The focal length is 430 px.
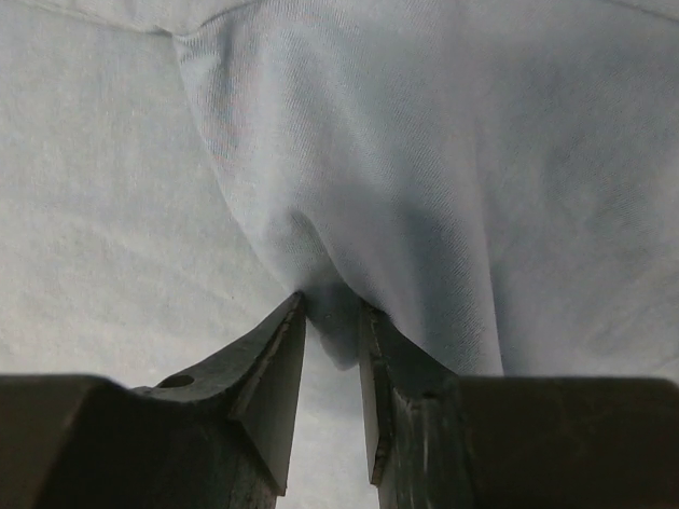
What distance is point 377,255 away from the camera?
0.130 metres

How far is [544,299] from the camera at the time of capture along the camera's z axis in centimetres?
15.0

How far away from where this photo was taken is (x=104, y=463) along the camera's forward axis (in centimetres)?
3.7

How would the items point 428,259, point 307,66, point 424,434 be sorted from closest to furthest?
point 424,434 < point 307,66 < point 428,259

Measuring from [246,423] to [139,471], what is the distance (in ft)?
0.092

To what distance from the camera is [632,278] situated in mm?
146

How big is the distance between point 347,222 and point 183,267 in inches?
2.33

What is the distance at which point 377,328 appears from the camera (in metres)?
0.108

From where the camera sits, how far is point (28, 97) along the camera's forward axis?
0.117 meters

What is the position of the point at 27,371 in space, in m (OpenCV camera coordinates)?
(-0.122, 0.046, 0.167)

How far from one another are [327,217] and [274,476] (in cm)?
6.9

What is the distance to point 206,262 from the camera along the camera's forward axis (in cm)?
14.2

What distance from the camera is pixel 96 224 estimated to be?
0.136 meters

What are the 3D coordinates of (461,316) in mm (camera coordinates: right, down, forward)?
(40, 20, 137)

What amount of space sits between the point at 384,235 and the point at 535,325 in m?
0.072

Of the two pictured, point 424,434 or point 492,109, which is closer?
point 424,434

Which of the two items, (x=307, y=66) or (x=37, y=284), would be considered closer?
(x=307, y=66)

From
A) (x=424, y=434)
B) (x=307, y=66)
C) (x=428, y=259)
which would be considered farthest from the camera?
(x=428, y=259)

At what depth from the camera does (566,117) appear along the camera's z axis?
0.396 feet

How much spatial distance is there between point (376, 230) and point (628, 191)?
8.1cm

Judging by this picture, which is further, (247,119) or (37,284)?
(37,284)

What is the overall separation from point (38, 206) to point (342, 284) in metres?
0.099

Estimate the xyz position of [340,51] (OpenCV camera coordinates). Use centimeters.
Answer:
(0.0, -5.2, 10.8)
